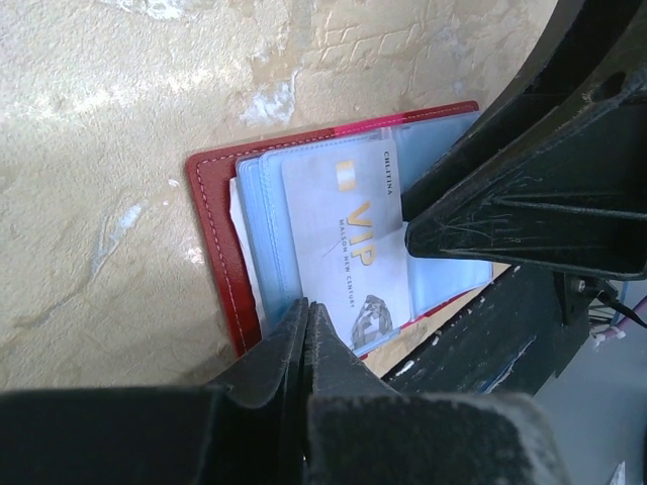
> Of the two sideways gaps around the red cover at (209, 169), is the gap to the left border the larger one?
no
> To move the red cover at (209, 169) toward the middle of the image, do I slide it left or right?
right
